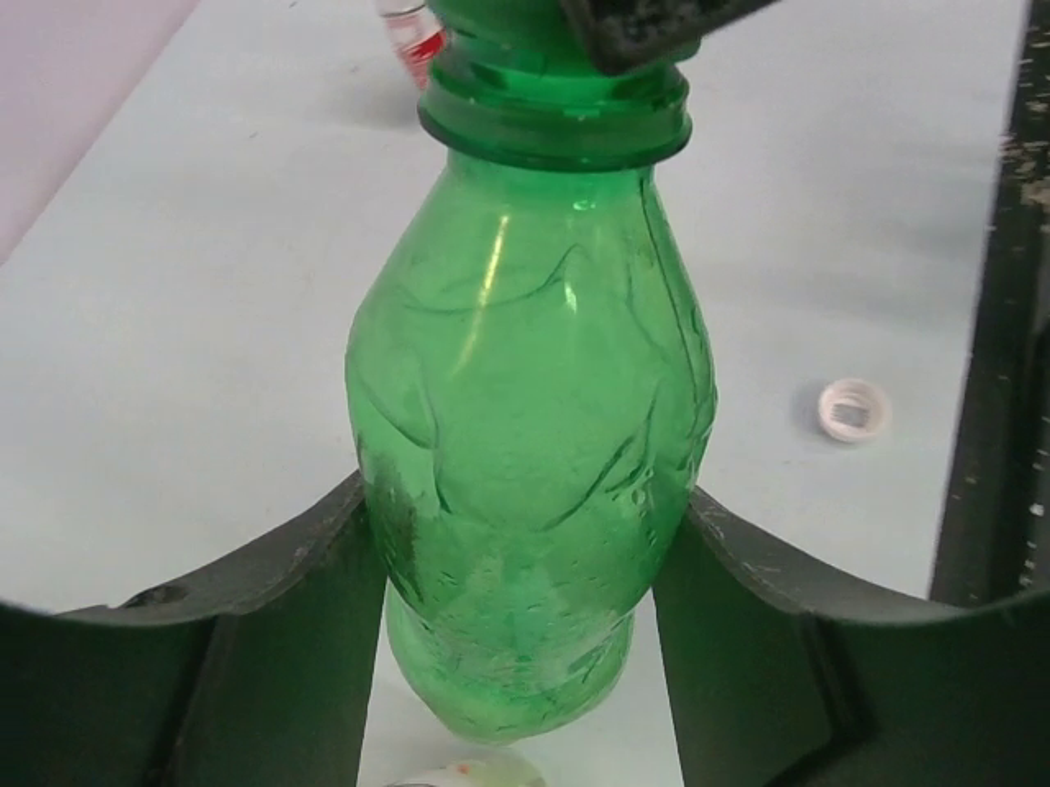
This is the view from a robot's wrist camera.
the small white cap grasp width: 33 millimetres.
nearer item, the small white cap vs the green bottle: The green bottle.
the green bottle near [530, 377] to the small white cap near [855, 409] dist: 277 millimetres.
